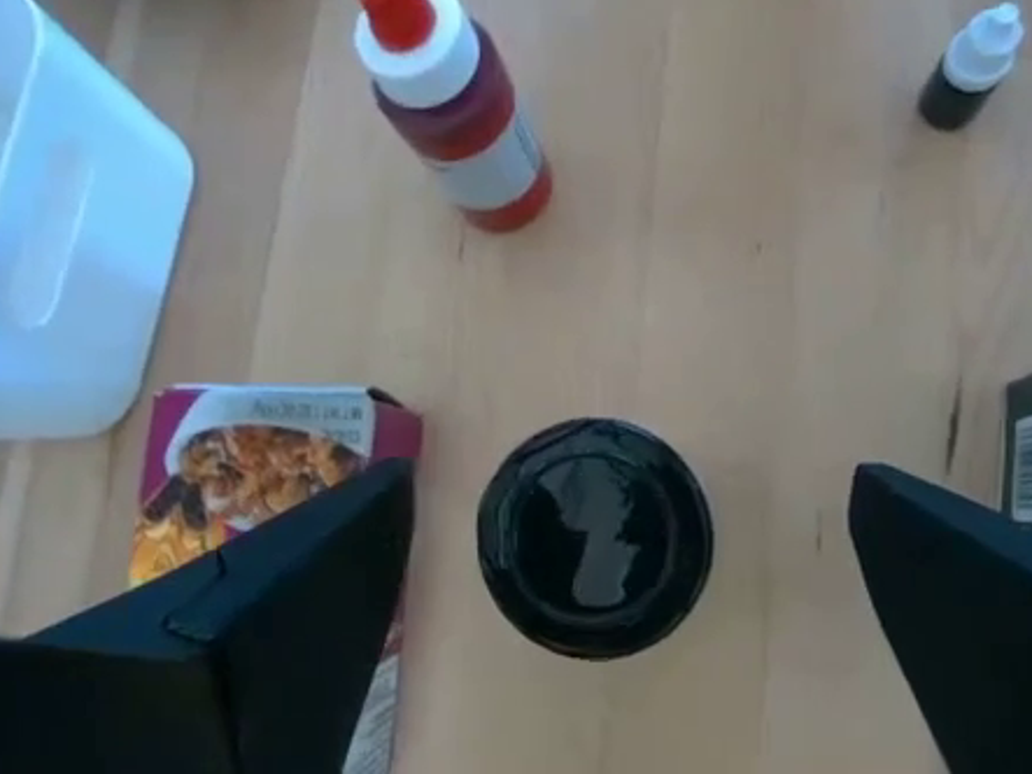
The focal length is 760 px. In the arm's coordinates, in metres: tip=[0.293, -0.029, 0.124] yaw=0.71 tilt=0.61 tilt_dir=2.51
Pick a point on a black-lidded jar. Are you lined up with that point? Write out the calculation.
Black-lidded jar: at (595, 521)
Spot straight below the gripper: (641, 504)
Gap right in the image ≈ -0.008 m
Gap up in the image ≈ -0.003 m
Image right, in the arm's axes = (cos(yaw), sin(yaw)) = (cos(0.71), sin(0.71)) = (0.758, 0.652)
Image up, in the arm's axes = (-sin(yaw), cos(yaw)) = (-0.652, 0.758)
Move = gap right * image right + gap up * image up = -0.008 * (0.758, 0.652) + (-0.003) * (-0.652, 0.758) = (-0.004, -0.007) m
Target = tip + move = (0.293, -0.029) + (-0.004, -0.007) = (0.289, -0.036) m
Distance to move = sqrt((-0.004)^2 + (-0.007)^2) = 0.008 m
Lined up (within 0.02 m)? 0.008 < 0.02, so yes
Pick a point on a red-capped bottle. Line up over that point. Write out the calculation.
Red-capped bottle: at (446, 94)
Spot straight below the gripper: (641, 504)
Gap right in the image ≈ -0.045 m
Gap up in the image ≈ 0.101 m
Image right, in the arm's axes = (cos(yaw), sin(yaw)) = (cos(0.71), sin(0.71)) = (0.758, 0.652)
Image up, in the arm's axes = (-sin(yaw), cos(yaw)) = (-0.652, 0.758)
Move = gap right * image right + gap up * image up = -0.045 * (0.758, 0.652) + 0.101 * (-0.652, 0.758) = (-0.100, 0.047) m
Target = tip + move = (0.293, -0.029) + (-0.100, 0.047) = (0.193, 0.018) m
Distance to move = sqrt((-0.100)^2 + 0.047^2) = 0.110 m
Lined up before the move (within 0.02 m)? 0.110 >= 0.02, so no
